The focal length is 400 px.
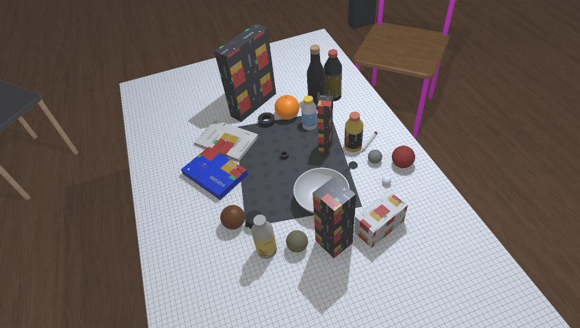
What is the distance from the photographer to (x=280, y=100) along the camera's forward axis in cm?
133.4

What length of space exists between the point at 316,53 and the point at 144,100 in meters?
0.69

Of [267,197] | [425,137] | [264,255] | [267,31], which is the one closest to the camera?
[264,255]

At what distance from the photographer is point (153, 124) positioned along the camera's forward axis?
1422 mm

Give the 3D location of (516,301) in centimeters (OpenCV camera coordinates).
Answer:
(51.9, 31.4, 92.0)

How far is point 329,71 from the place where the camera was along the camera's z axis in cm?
133.3

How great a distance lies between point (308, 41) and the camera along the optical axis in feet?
5.54

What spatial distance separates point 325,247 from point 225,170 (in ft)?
1.28

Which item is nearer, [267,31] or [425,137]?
[267,31]

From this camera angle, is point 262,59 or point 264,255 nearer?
point 264,255

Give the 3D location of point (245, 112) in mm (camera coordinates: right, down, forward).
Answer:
(-154, -178, 1384)

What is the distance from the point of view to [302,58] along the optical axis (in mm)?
1612

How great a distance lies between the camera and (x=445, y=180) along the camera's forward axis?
45.70 inches

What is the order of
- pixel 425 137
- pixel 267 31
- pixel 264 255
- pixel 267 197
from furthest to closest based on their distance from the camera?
pixel 425 137, pixel 267 31, pixel 267 197, pixel 264 255

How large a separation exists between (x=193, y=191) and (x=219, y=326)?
420 mm

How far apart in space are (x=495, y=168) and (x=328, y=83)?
1.33 meters

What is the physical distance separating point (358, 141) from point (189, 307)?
0.66 m

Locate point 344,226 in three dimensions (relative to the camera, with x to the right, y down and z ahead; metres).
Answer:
(0.128, 0.148, 0.950)

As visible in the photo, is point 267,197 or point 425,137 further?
point 425,137

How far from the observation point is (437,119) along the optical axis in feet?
8.15

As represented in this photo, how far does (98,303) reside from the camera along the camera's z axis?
1869mm

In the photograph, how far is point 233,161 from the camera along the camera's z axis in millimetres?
1274

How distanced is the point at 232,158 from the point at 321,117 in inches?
12.79
